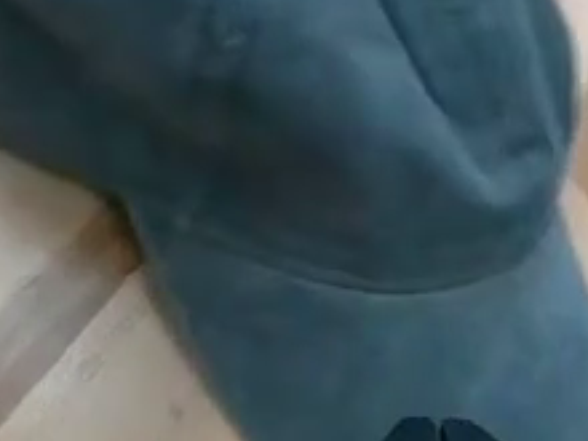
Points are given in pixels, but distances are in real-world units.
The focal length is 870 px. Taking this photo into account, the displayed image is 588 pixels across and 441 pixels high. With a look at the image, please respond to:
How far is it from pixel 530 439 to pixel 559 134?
0.276 feet

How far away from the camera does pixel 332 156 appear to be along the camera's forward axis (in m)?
0.194

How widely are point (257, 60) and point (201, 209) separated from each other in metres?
0.044

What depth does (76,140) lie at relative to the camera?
211 millimetres

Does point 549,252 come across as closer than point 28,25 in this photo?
No

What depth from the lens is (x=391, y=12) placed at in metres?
0.213

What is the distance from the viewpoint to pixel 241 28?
18.5 cm

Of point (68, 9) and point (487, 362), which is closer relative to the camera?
point (68, 9)

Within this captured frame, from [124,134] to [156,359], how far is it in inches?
2.27

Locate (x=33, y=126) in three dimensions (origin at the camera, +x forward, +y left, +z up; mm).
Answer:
(210, 60, 21)

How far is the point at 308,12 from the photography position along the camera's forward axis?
0.195 metres

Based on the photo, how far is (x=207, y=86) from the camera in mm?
189

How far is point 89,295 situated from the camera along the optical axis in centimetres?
21.9

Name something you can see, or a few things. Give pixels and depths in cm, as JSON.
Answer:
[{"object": "cap", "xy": [311, 121], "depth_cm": 19.1}]

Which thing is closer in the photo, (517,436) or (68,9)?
(68,9)

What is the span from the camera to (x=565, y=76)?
23.9 cm

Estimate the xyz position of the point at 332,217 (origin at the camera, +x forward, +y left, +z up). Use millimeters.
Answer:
(206, -10, 0)

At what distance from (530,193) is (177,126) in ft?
0.307
